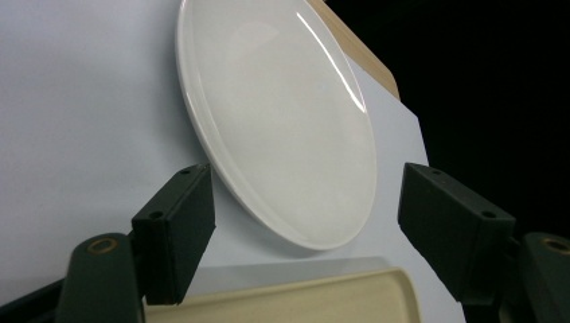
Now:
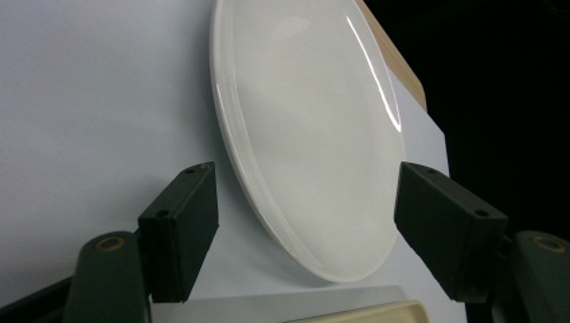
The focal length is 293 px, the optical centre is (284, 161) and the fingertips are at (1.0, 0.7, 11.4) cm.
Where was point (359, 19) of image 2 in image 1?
[313, 16]
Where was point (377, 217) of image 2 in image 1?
[351, 195]
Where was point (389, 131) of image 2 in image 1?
[356, 116]
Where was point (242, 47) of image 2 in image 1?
[206, 56]
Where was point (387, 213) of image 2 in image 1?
[361, 190]
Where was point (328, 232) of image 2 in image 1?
[306, 209]
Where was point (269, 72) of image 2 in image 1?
[234, 75]
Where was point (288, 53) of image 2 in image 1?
[249, 55]
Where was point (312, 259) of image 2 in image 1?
[296, 234]
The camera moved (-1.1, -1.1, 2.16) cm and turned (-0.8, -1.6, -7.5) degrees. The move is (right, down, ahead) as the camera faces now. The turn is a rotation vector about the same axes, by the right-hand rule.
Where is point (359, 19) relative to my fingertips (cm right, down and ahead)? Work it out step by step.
Match in image 1: (313, 16)
Lens distortion: small
Without the rotation = (313, 16) rotated by (0.8, 1.6, 7.5) degrees = (341, 16)
Parallax in x = 341 - 359 = -18 px
Pixels from centre = 341 - 284 = 57 px
Depth = (focal length * move right - pixels from centre * move ahead) / parallax = (293 * (-1.1) - 57 * 2.16) / (-18) = (-322.3 - 123.12) / (-18) = -445.42 / (-18) = 24.7 cm
Right of the camera: about 6.4 cm
Down from the camera: about -12.1 cm
From the fingertips = (right, down, depth) - fingertips = (6.4, -12.1, 24.7) - (1.0, 0.7, 11.4) = (5.4, -12.8, 13.3) cm
Between the fingers? no
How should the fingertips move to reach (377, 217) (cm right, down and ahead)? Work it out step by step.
Match in image 1: (351, 195)
Lens distortion: small
Without the rotation = (351, 195) rotated by (0.8, 1.6, 7.5) degrees = (355, 200)
Parallax in x = 355 - 377 = -22 px
Pixels from centre = 355 - 284 = 71 px
Depth = (focal length * move right - pixels from centre * move ahead) / parallax = (293 * (-1.1) - 71 * 2.16) / (-22) = (-322.3 - 153.36) / (-22) = -475.66 / (-22) = 21.6 cm
Right of the camera = (x - centre x) * depth / focal length = (377 - 284) * 21.6 / 293 = 6.9 cm
Down from the camera = (y - centre y) * depth / focal length = (217 - 161) * 21.6 / 293 = 4.1 cm
From the fingertips = (right, down, depth) - fingertips = (6.9, 4.1, 21.6) - (1.0, 0.7, 11.4) = (5.9, 3.4, 10.2) cm
Between the fingers? no
